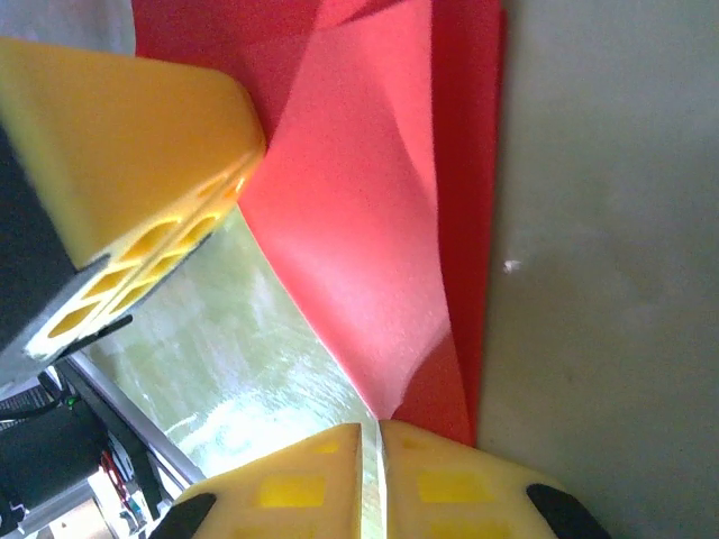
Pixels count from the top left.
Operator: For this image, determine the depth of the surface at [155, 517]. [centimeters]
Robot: About 30.4 cm from the camera.
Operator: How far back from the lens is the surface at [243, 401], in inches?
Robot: Roughly 5.6 in.
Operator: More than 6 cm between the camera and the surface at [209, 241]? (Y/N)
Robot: Y
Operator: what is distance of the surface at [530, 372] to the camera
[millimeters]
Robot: 64 mm from the camera.
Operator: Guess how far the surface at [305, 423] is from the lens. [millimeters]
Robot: The depth is 118 mm.
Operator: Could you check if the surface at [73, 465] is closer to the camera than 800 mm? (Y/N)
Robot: Y
